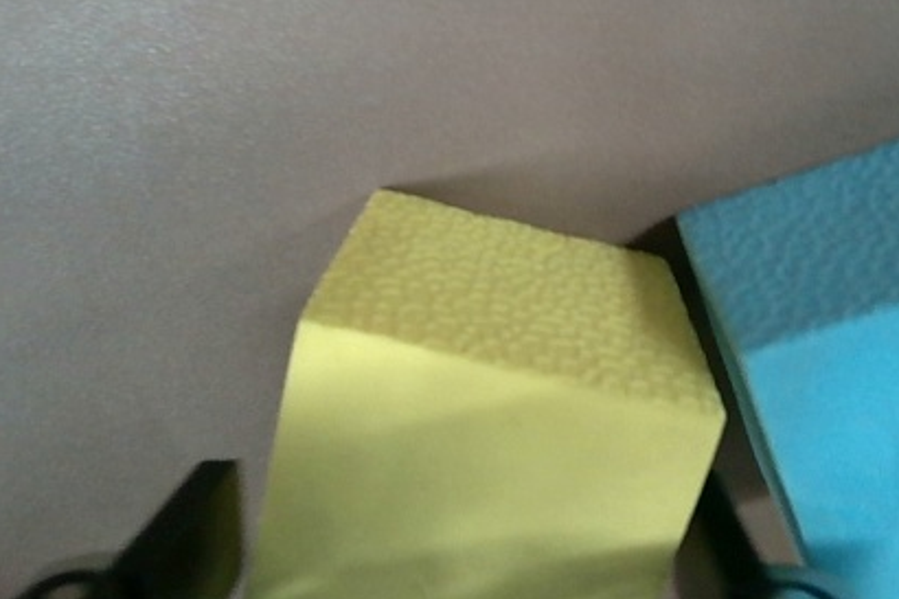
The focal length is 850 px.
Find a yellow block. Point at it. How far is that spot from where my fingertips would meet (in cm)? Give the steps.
Where the fingertips would meet: pixel (457, 519), depth ≈ 16.4 cm
Yellow block: pixel (472, 496), depth ≈ 11.8 cm
Forward = object depth - fingertip depth = 11.8 - 16.4 = -4.6 cm
Right of the fingertips ≈ 0.5 cm
Down from the fingertips ≈ -2.1 cm
Total distance = sqrt(forward^2 + right^2 + down^2) = sqrt((-4.6)^2 + 0.5^2 + (-2.1)^2) = 5.1 cm
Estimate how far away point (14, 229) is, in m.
0.17
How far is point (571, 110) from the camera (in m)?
0.16
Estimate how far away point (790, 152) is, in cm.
16.3
